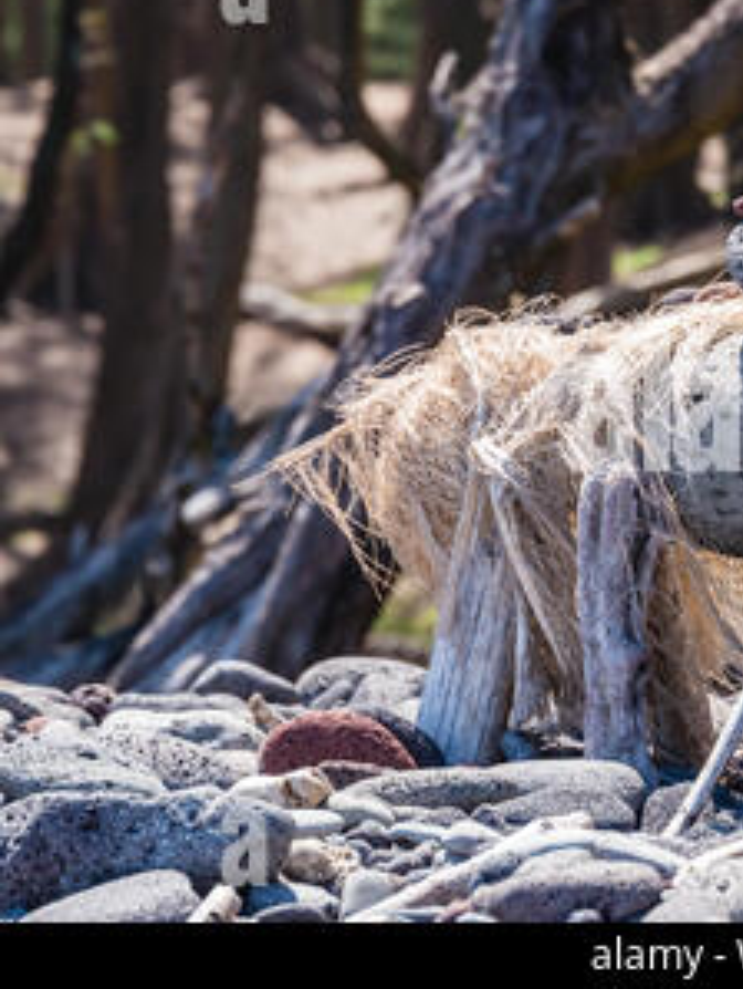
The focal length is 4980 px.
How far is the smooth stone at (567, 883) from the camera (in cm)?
844.5
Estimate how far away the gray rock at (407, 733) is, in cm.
1170.3
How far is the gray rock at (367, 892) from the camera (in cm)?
902.3
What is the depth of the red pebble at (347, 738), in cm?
1132.8
